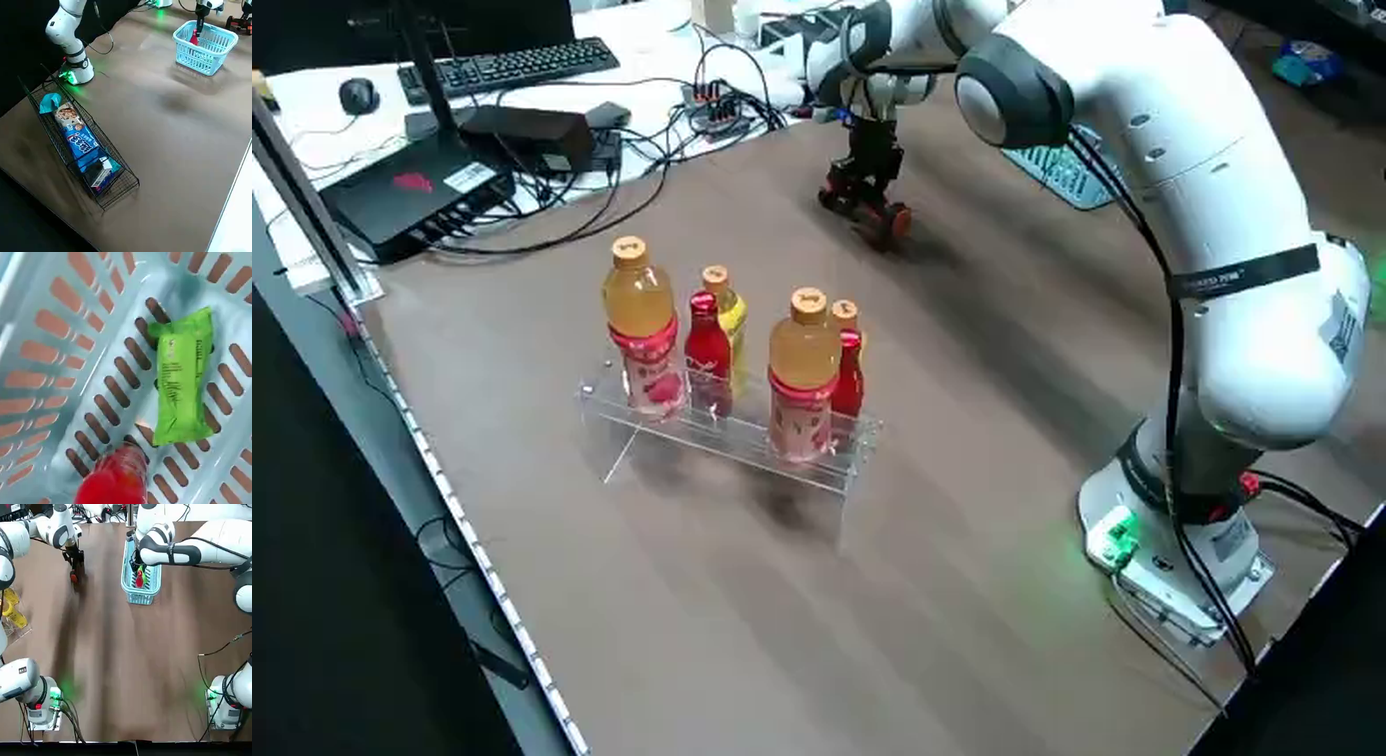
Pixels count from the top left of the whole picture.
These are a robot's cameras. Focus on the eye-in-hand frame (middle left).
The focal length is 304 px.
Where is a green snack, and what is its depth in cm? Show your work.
Position in the image: (181, 387)
Endpoints: (180, 318), (184, 442)
Apparent size = sqrt((184 - 180)^2 + (442 - 318)^2) = 124 px
Actual size ≈ 11.7 cm
Depth = focal length * actual size / apparent size = 304 * 11.7 / 124 = 28.7 cm
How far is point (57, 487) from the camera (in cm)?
32.6
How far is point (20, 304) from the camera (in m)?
0.148
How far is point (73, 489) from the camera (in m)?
0.328
